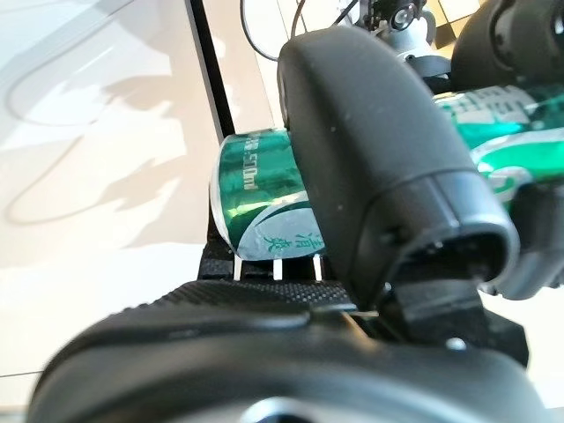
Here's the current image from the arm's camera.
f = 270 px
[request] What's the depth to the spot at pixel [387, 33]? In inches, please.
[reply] About 6.9 inches
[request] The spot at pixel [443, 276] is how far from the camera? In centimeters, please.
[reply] About 5.4 centimeters
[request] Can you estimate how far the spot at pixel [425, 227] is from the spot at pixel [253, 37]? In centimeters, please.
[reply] About 28.5 centimeters
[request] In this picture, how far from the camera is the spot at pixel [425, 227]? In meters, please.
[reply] About 0.045 meters
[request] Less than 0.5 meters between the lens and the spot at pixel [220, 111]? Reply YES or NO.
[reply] YES
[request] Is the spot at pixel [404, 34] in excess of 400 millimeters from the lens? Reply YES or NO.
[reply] NO
